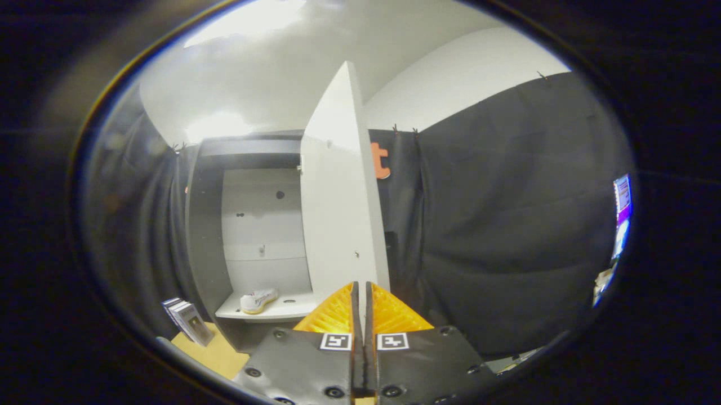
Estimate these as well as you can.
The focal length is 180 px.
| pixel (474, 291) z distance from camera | 67.4 cm |
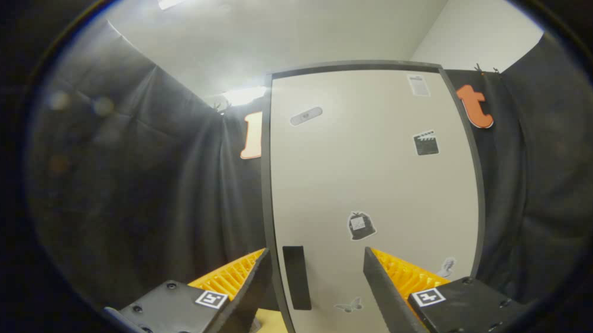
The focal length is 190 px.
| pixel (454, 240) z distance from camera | 19.1 cm |
